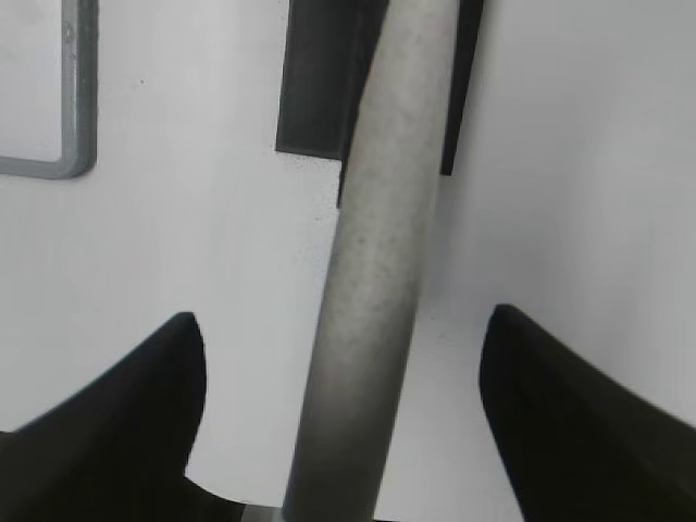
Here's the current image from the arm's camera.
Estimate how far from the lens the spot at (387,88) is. ~9.7 cm
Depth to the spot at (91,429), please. ~7.5 cm
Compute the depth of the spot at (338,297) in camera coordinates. ~10.2 cm
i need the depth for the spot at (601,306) ~25.9 cm
